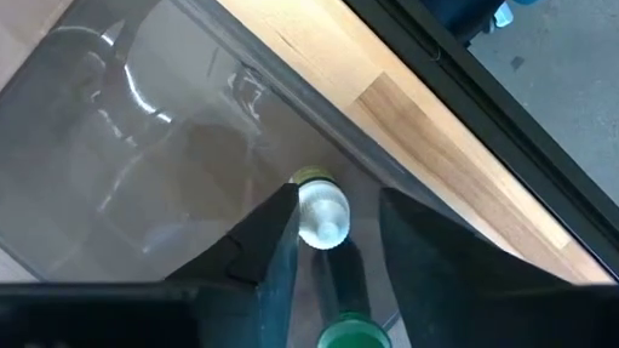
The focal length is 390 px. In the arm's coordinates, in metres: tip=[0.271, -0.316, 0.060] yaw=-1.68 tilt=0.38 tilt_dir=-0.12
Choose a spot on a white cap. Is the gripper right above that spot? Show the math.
White cap: at (322, 222)
Spot straight below the gripper: (339, 200)
Gap right in the picture ≈ -0.004 m
Gap up in the picture ≈ -0.007 m
Picture right, in the arm's axes = (cos(yaw), sin(yaw)) = (cos(-1.68), sin(-1.68)) = (-0.109, -0.994)
Picture up, in the arm's axes = (-sin(yaw), cos(yaw)) = (0.994, -0.109)
Move = gap right × picture right + gap up × picture up = -0.004 × (-0.109, -0.994) + (-0.007) × (0.994, -0.109) = (-0.007, 0.005) m
Target = tip + move = (0.271, -0.316) + (-0.007, 0.005) = (0.264, -0.311) m
Distance to move = √((-0.007)² + 0.005²) = 0.009 m
Lined up (within 0.02 m)? 0.009 < 0.02, so yes
